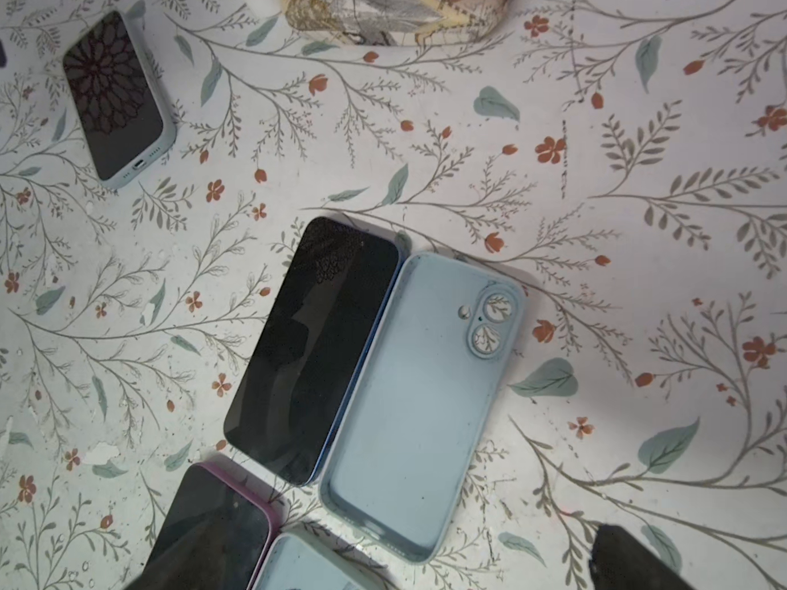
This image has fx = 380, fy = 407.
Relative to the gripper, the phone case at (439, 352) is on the right.
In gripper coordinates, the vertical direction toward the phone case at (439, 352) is down.
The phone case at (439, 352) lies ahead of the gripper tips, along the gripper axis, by 13.1 cm.
